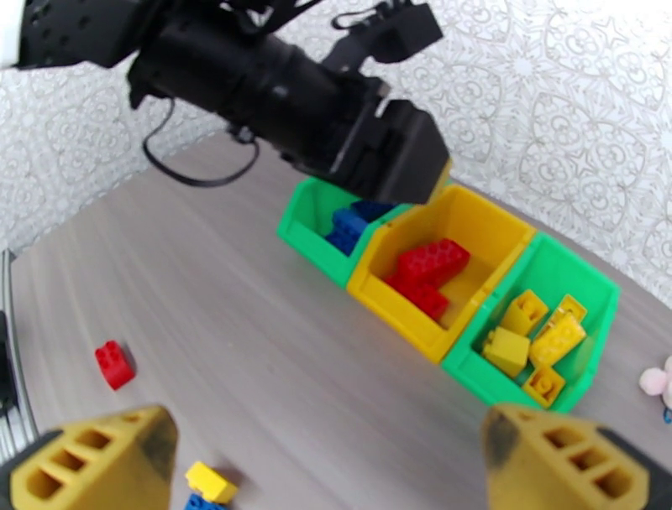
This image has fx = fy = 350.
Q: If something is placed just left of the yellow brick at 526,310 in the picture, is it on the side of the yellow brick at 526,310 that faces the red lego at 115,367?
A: Yes
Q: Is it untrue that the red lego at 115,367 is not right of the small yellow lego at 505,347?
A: No
